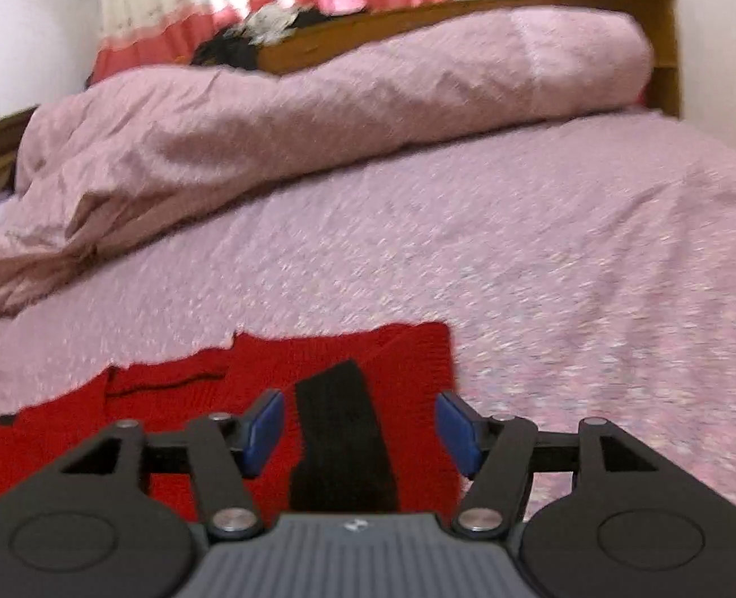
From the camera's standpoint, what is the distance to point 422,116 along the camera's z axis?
0.562m

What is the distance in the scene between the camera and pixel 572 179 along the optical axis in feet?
1.363

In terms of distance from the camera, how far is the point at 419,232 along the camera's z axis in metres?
0.403

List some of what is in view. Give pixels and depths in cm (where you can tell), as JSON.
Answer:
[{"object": "wooden headboard", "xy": [484, 3], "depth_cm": 177.2}, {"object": "black band", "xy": [347, 441]}]

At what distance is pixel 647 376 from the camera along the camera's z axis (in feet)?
0.647

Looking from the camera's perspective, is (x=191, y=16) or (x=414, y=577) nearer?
(x=414, y=577)

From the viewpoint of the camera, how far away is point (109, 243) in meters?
0.578

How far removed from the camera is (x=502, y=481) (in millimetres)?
68

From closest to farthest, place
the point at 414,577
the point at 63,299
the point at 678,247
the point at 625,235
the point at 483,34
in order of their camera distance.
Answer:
the point at 414,577, the point at 678,247, the point at 625,235, the point at 63,299, the point at 483,34

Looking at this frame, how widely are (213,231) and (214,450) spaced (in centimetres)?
52.7

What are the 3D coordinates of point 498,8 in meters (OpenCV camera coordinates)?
(0.702, -1.538, 1.763)

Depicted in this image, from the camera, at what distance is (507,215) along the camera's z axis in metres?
0.387

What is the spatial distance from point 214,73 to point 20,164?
2.329ft

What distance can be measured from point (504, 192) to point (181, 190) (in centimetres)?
44.9

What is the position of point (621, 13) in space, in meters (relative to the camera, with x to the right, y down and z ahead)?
(1.197, -1.335, 1.358)

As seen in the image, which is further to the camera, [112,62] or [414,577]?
[112,62]

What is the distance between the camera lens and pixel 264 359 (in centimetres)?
28.6

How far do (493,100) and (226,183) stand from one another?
16.38 inches
